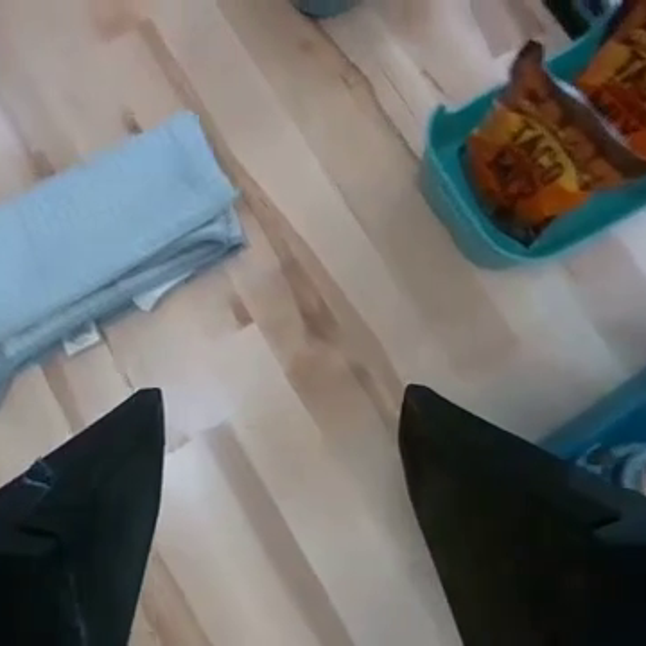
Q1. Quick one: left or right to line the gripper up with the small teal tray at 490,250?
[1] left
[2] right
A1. 2

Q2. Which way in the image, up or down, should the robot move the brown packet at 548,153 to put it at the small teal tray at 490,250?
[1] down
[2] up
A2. 1

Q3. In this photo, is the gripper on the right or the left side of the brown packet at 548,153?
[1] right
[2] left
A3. 2

